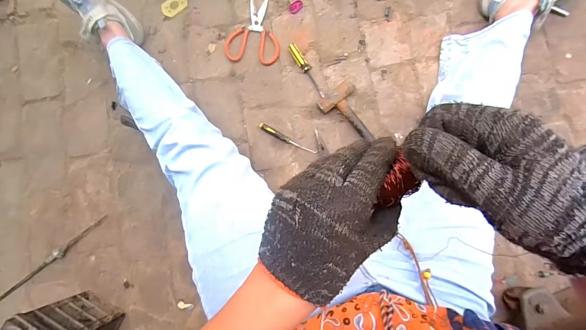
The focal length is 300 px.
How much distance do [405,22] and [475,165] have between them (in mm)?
765

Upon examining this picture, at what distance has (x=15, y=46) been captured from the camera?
82.4 centimetres

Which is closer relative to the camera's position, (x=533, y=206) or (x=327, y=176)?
(x=533, y=206)

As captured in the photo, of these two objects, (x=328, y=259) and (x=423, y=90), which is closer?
(x=328, y=259)

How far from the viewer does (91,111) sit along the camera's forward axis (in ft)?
2.663

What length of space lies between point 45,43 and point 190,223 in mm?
699

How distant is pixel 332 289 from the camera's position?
221mm

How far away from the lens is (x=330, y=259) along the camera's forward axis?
0.210 metres

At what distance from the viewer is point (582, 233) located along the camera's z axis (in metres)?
0.158

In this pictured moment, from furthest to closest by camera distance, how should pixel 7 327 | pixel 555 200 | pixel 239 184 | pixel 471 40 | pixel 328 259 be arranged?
pixel 471 40, pixel 7 327, pixel 239 184, pixel 328 259, pixel 555 200

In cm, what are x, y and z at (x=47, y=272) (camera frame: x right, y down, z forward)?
(-62.7, 27.4, 77.4)

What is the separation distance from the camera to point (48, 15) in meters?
0.820

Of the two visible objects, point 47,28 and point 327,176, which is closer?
point 327,176

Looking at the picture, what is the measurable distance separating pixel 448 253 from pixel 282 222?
0.350 meters

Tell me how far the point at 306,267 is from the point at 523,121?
0.162 metres

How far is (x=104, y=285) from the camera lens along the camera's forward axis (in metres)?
0.749

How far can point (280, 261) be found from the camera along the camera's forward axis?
22.3 cm

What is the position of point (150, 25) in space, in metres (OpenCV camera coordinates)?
(-0.386, -0.376, 0.819)

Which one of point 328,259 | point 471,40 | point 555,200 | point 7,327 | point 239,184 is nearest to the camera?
point 555,200

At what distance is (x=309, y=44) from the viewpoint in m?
0.813

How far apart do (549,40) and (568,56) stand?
2.49 inches

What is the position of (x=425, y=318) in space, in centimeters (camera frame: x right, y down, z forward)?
(15.5, 17.9, 35.4)

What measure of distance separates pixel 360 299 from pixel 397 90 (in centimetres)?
59.5
